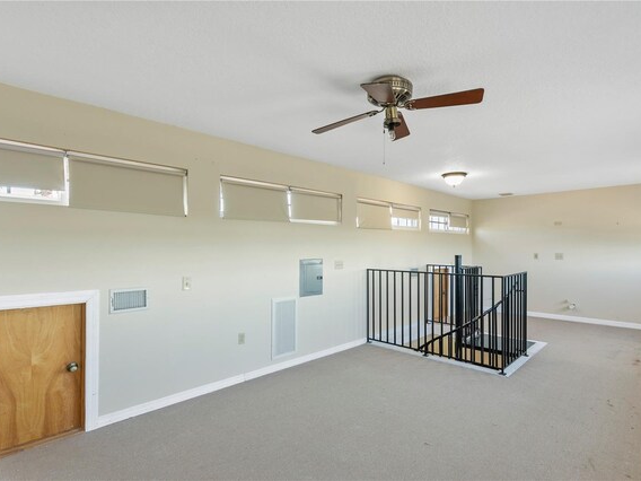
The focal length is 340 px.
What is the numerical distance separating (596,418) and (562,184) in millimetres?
4484

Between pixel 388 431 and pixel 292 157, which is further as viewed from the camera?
pixel 292 157

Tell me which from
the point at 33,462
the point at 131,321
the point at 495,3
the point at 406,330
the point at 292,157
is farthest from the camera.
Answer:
the point at 406,330

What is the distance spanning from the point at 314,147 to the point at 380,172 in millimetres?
1599

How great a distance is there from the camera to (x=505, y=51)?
194 cm

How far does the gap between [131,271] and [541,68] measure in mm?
3461

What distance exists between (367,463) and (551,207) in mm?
6728

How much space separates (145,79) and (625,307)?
7985 millimetres

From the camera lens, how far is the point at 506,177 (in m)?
5.36

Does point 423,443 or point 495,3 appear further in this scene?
point 423,443

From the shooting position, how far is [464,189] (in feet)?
21.3

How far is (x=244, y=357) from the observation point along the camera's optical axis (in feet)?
12.1

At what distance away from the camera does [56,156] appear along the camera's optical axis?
105 inches

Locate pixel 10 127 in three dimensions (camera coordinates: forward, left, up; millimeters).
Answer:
(2464, 2230, 818)

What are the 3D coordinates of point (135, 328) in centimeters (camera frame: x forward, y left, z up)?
(297, 162, -77)

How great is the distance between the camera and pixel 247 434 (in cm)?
265

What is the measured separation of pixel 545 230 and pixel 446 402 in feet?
17.8

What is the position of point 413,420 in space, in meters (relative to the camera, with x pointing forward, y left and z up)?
(2.81, -0.79, -1.52)

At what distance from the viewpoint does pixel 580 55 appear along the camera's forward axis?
1.98 metres

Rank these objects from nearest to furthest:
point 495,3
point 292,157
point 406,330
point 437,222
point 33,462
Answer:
1. point 495,3
2. point 33,462
3. point 292,157
4. point 406,330
5. point 437,222

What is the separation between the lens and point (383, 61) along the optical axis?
6.77ft

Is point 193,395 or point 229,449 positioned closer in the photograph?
point 229,449

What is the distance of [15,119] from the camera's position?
248 centimetres
